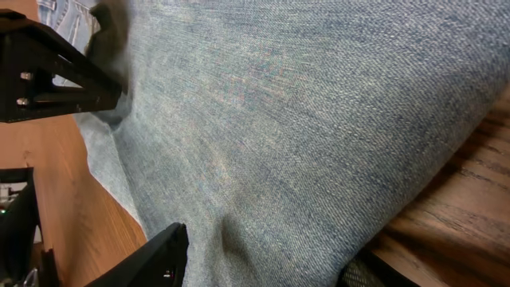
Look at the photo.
| lateral correction for the denim at (x=301, y=106) | right |
| tool tip to the denim at (x=301, y=106) along axis (inches) | 2 |
